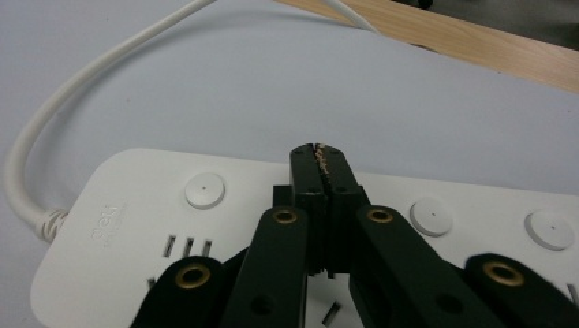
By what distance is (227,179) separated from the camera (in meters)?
0.12

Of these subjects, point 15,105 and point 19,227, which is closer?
point 19,227

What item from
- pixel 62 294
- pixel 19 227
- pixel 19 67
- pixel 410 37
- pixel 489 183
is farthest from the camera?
pixel 410 37

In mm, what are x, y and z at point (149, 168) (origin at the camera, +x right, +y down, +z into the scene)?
(-56, 2, 119)

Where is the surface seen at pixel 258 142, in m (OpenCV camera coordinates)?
(-0.017, -0.012, 0.168)

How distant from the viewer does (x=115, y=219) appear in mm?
107

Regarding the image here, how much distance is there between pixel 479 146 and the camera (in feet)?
0.56

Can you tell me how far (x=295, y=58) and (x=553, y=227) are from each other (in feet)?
0.56

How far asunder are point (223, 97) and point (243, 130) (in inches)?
1.22

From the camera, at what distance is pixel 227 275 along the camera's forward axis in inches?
2.38

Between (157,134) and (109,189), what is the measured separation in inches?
2.44

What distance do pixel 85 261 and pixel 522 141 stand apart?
0.729ft

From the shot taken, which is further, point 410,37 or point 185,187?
point 410,37

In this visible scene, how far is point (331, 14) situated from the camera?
0.24 meters

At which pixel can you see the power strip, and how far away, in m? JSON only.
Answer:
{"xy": [138, 220], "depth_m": 0.106}

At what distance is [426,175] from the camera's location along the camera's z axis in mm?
159

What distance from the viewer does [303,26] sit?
23.3 centimetres

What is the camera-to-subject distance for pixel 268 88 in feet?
0.63
